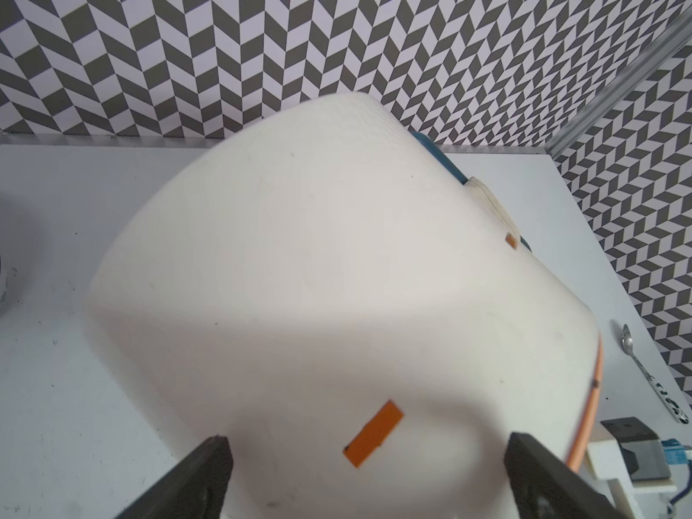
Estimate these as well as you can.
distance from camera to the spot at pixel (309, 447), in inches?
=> 4 inches, roughly.
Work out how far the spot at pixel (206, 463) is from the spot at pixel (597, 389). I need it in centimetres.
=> Roughly 15 centimetres.
